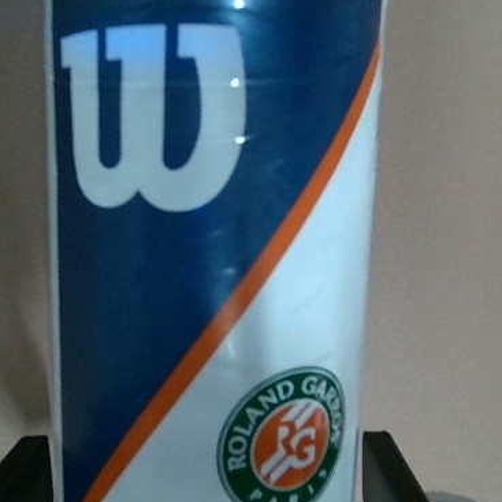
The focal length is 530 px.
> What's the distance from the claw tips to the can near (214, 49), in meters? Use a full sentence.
The Euclidean distance from the gripper fingertips to the can near (214, 49) is 0.120 meters.
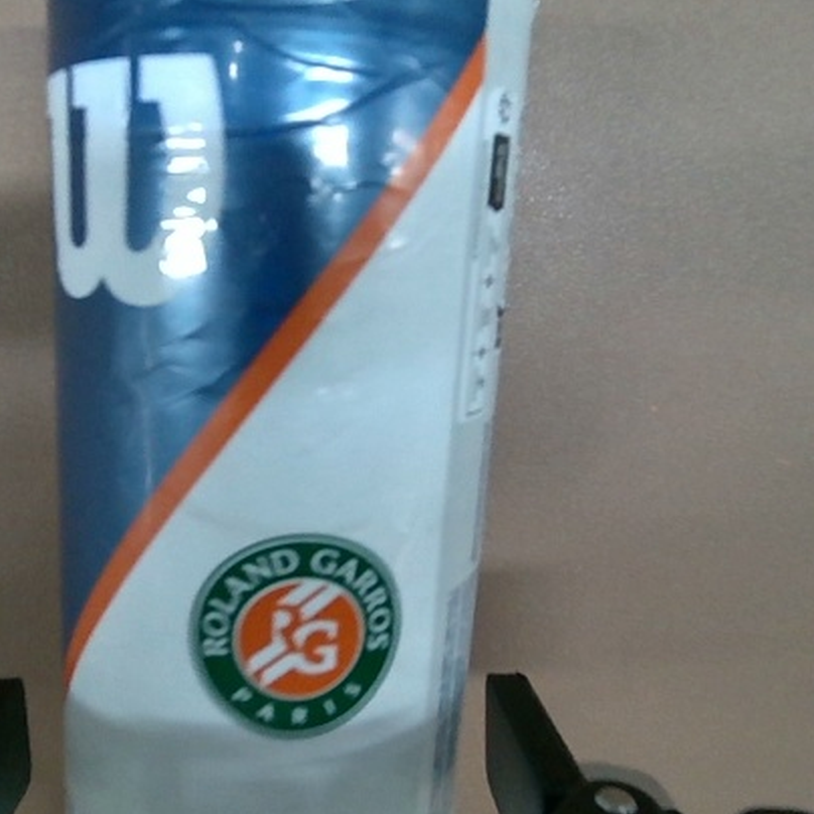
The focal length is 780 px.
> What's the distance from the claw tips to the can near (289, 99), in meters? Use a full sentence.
The Euclidean distance from the gripper fingertips to the can near (289, 99) is 0.120 meters.
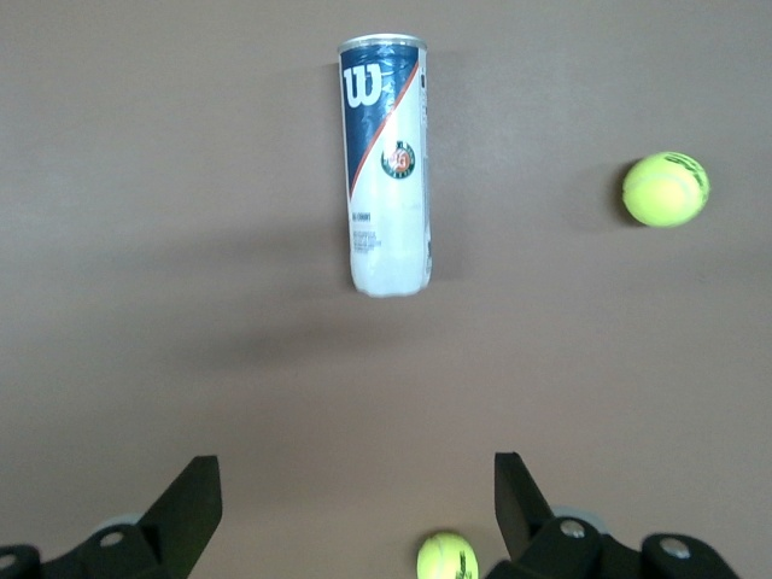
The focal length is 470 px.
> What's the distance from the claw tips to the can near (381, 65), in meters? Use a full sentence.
The Euclidean distance from the gripper fingertips to the can near (381, 65) is 0.303 meters.
